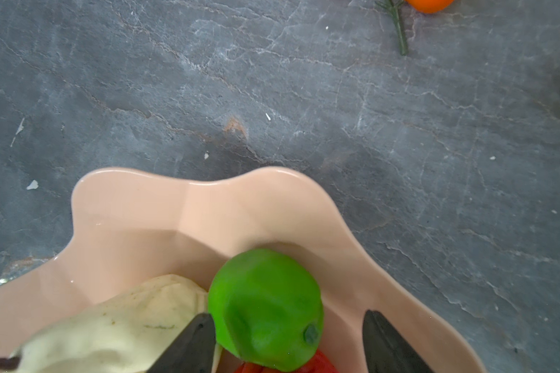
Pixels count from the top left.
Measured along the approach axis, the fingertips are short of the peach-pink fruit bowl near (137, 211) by 0.05 m.
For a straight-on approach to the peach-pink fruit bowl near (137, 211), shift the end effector 0.08 m left and 0.02 m up.
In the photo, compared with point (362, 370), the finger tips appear higher.
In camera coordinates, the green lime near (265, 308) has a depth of 0.10 m.
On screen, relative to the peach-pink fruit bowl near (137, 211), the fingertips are lower.
